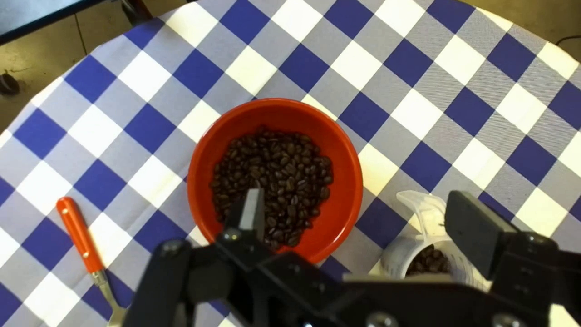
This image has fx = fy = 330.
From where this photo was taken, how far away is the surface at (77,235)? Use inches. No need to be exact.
14 in.
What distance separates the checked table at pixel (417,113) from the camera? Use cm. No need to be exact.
38 cm.
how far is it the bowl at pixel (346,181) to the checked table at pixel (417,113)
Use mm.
127 mm.
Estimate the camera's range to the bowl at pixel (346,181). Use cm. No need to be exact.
33 cm.
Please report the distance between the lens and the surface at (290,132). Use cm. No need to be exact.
36 cm.
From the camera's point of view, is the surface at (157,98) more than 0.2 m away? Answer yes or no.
Yes.
